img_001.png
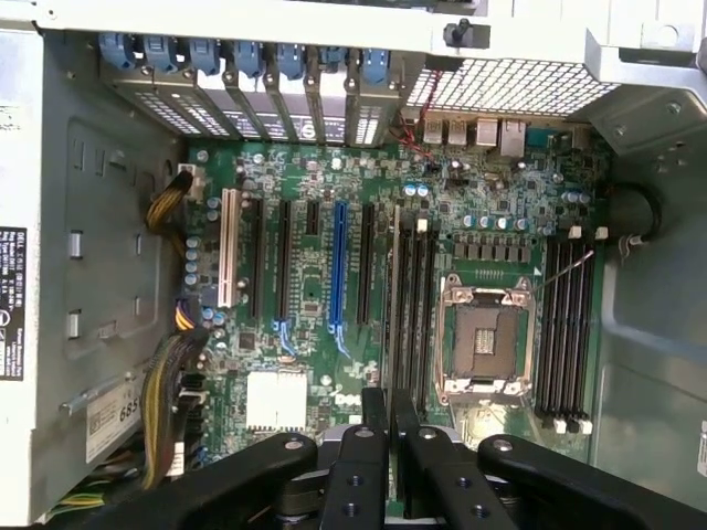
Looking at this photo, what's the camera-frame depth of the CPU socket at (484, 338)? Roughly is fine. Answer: 34 cm
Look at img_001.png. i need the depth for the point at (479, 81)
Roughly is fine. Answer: 24 cm
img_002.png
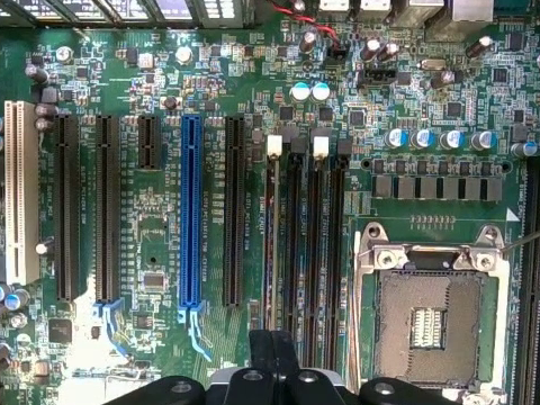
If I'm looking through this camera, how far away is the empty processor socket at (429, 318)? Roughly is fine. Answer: 22 cm
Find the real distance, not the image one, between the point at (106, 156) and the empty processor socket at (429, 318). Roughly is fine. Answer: 17 cm
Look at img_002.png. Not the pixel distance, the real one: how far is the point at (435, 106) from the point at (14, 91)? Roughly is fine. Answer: 20 cm
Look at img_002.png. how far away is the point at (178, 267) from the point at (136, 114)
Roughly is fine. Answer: 8 cm
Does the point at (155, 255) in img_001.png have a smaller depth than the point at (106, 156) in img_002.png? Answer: no
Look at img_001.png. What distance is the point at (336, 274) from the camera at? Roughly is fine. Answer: 32 cm
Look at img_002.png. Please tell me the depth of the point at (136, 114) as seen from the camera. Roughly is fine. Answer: 21 cm
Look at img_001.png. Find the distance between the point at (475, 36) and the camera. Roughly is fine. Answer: 18 cm
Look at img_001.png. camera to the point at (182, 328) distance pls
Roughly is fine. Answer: 29 cm
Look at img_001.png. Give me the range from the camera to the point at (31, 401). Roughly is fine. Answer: 18 cm
